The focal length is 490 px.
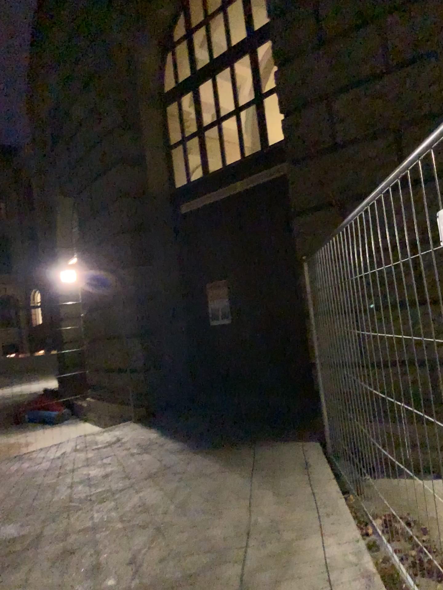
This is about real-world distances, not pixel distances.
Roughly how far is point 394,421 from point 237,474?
2.14 metres

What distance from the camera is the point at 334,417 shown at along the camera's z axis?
3.72 meters

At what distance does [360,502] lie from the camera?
9.53ft

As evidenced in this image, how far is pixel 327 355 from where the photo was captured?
3.82 metres

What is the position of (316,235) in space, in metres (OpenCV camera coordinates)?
(0.91, -0.51, 4.71)

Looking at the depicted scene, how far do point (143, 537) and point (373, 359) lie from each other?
1864 millimetres

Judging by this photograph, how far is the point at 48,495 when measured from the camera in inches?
161

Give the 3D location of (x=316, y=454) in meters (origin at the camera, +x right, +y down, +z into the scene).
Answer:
(0.82, 1.42, 4.21)

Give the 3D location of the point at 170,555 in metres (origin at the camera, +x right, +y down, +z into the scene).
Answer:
(-0.28, 1.51, 2.79)

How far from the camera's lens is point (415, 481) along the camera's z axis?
1.97 metres

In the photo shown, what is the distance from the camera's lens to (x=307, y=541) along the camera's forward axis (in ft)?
9.09

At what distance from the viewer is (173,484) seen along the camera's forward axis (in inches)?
154

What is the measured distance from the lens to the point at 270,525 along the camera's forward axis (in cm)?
302

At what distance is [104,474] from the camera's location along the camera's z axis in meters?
4.41
